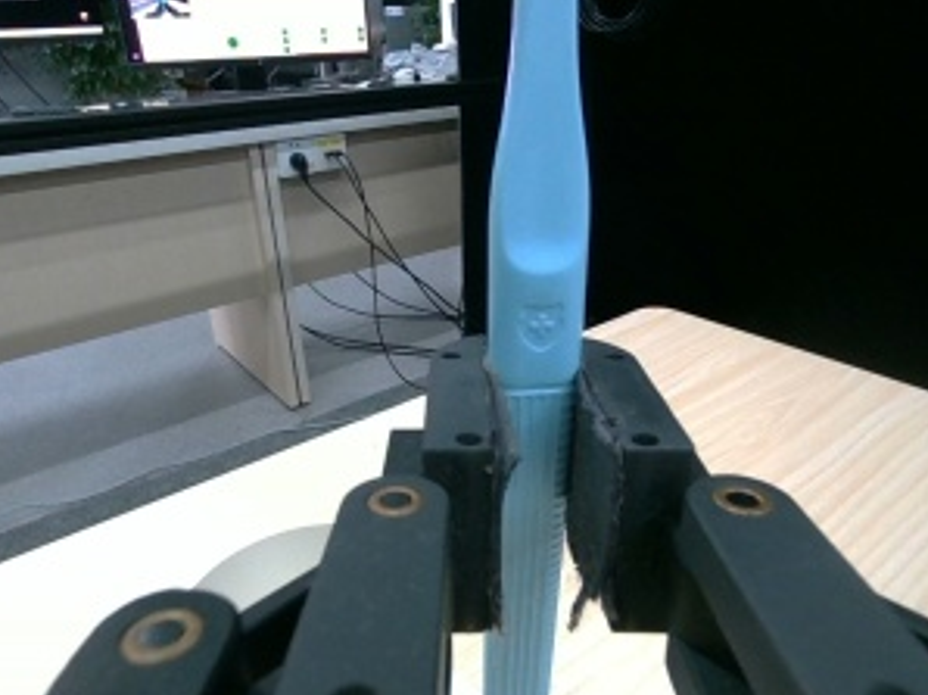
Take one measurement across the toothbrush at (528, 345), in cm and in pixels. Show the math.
True size ≈ 1.2 cm
Opposite edges: (490, 345), (580, 346)
Size in pixels = √((580 - 490)² + (346 - 345)²) = 90 px
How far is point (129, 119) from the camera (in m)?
0.862
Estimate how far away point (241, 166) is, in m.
1.402
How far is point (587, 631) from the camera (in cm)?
28.7
